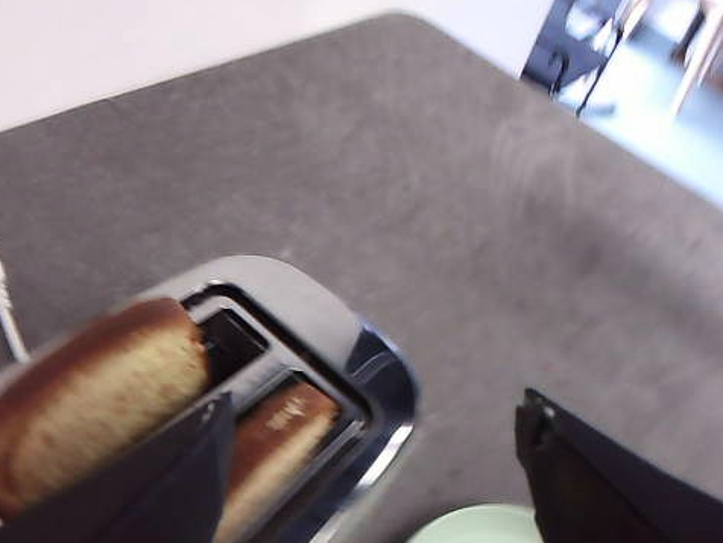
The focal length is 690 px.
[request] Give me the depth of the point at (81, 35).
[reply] ~68.0 centimeters
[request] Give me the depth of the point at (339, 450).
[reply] ~33.0 centimeters
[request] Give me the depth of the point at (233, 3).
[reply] ~80.8 centimeters
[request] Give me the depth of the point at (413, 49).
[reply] ~100.7 centimeters
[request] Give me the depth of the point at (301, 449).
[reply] ~32.6 centimeters
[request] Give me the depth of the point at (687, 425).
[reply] ~63.3 centimeters
